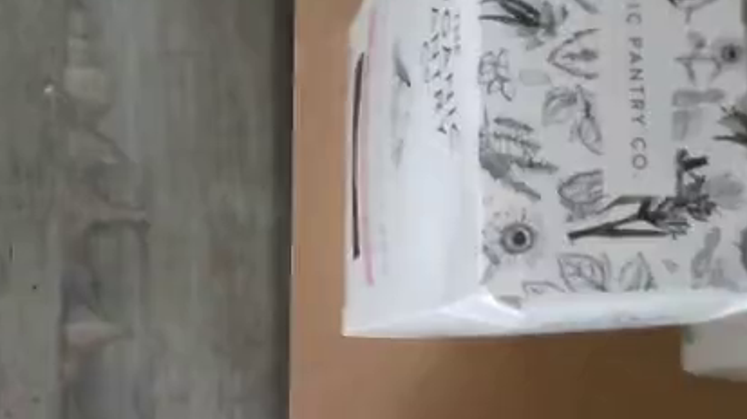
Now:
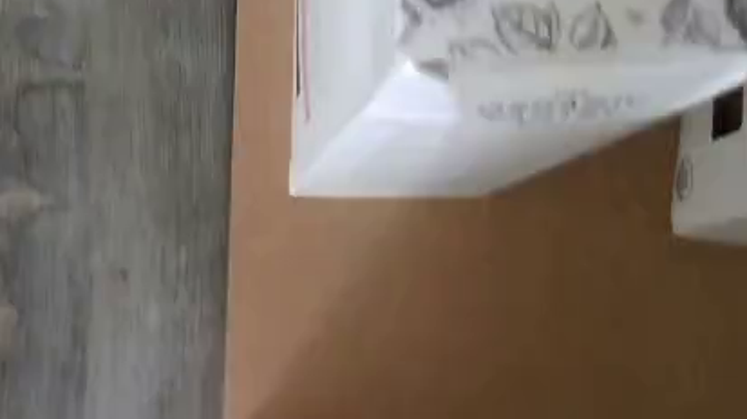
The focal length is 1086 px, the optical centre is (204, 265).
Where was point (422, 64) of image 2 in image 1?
[500, 297]
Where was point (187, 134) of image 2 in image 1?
[241, 268]
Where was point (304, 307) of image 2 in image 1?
out of view
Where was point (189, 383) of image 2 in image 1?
out of view
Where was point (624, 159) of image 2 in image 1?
hidden
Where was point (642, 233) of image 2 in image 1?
[660, 369]
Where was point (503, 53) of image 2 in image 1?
[566, 291]
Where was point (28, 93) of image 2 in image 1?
[96, 231]
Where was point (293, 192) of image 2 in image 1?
[346, 333]
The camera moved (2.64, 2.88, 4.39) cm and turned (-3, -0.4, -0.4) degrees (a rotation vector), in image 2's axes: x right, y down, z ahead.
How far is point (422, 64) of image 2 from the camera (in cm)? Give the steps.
Same point in image 1: (500, 297)
Lens distortion: small
Corrected for the turn = (500, 297) rotated by (3, 0.4, 0.4) degrees = (508, 242)
Disparity in y = 242 - 64 = 178 px
Pixels from centre = 242 - 265 = -23 px
Depth = (focal length * move down - pixels from centre * move ahead) / disparity = (1086 * 2.88 - (-23) * 4.39) / 178 = (3127.68 - (-100.97)) / 178 = 3228.65 / 178 = 18.1 cm
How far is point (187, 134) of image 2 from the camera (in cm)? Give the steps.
Same point in image 1: (241, 268)
Lens distortion: small
Corrected for the turn = (241, 268) rotated by (3, 0.4, 0.4) degrees = (249, 211)
Disparity in y = 211 - 134 = 77 px
Pixels from centre = 211 - 265 = -54 px
Depth = (focal length * move down - pixels from centre * move ahead) / disparity = (1086 * 2.88 - (-54) * 4.39) / 77 = (3127.68 - (-237.06)) / 77 = 3364.74 / 77 = 43.7 cm
